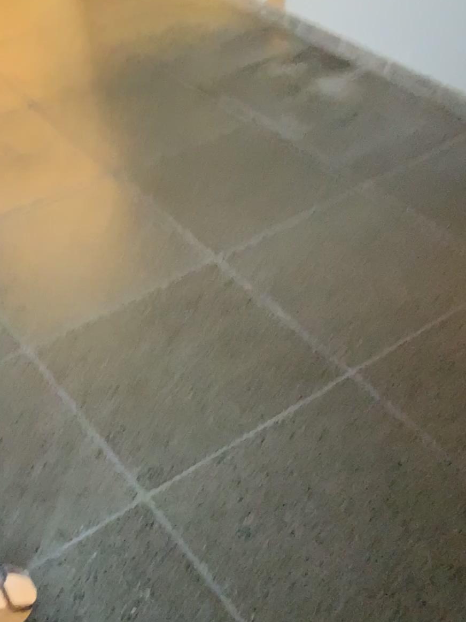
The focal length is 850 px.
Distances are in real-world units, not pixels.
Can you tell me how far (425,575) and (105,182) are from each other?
194 cm

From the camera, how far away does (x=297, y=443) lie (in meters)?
2.22

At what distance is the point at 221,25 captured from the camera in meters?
4.26

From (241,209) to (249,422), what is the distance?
0.99 meters

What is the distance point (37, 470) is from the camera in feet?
7.26

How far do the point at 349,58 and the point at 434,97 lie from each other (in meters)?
0.53

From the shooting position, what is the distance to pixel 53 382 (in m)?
2.45

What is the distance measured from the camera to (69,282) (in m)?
2.79

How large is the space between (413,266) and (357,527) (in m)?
1.01

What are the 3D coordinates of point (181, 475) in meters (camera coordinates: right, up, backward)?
(-0.13, -0.42, -2.18)

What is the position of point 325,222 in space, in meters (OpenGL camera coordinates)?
(0.32, 0.31, -2.94)

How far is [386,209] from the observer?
9.75 feet

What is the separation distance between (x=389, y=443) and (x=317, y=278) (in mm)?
701

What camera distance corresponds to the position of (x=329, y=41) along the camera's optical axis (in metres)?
3.91

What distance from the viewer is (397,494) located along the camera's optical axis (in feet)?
6.81

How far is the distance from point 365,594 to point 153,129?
7.26ft

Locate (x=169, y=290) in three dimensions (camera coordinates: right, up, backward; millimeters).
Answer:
(-203, 66, -2731)

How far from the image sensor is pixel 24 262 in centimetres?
289
